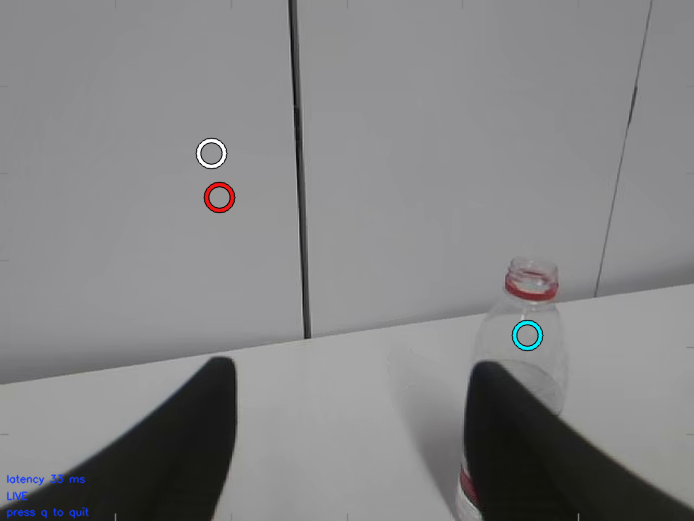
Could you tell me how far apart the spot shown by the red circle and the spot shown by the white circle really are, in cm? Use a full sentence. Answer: A string stretched from the spot shown by the red circle to the spot shown by the white circle would measure 4.7 cm.
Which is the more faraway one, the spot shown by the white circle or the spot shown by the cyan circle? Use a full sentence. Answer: Of the pair the spot shown by the white circle and the spot shown by the cyan circle, the one farther out is the spot shown by the white circle.
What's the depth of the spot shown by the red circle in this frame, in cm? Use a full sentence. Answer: The estimated depth of the spot shown by the red circle from the camera is 55.7 cm.
